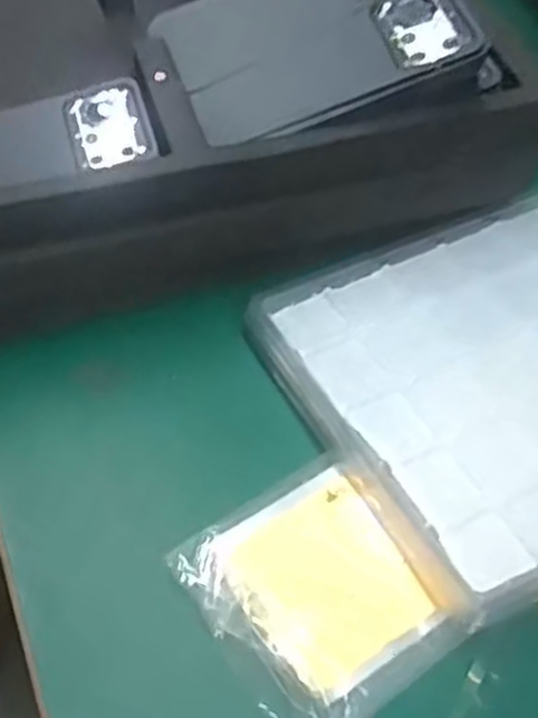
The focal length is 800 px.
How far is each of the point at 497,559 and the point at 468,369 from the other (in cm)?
11.8

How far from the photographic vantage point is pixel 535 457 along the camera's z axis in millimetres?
442

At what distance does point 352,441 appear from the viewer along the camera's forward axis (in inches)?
17.59

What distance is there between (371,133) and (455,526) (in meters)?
0.22

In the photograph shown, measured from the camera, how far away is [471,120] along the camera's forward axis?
49.5cm

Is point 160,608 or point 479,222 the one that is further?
point 479,222

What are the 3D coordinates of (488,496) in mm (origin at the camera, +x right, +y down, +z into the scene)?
(112, 74, 426)

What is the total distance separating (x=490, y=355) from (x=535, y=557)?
0.13 metres

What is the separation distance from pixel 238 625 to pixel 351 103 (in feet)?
0.94

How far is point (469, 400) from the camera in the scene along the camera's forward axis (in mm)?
462

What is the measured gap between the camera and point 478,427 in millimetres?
452

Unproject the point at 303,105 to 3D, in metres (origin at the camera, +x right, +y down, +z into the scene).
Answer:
(0.016, -0.133, 0.467)

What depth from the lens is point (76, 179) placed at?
0.43 meters

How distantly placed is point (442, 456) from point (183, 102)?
0.798 ft

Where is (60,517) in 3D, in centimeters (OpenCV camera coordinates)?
(-11.5, 8.8, 42.1)

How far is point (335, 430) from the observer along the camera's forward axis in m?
0.45

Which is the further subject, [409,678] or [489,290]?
[489,290]

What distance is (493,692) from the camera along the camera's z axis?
38.9 cm

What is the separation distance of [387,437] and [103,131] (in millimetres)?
233

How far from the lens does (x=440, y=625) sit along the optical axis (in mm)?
403

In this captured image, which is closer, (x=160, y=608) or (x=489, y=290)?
(x=160, y=608)
